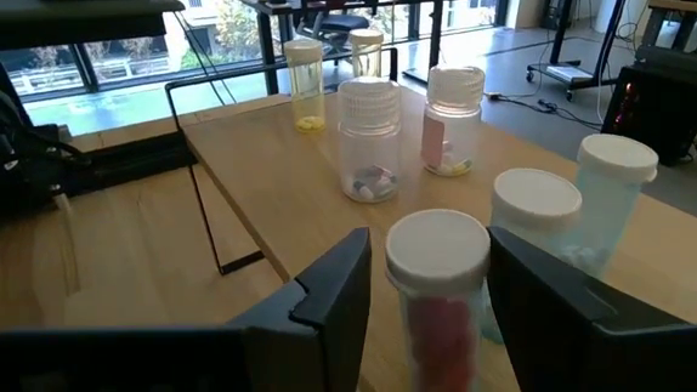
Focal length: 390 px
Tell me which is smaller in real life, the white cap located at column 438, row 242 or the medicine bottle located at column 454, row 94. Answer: white cap
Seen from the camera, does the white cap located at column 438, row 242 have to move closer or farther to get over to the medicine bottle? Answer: farther
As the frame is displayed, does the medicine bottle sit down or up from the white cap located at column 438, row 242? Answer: up
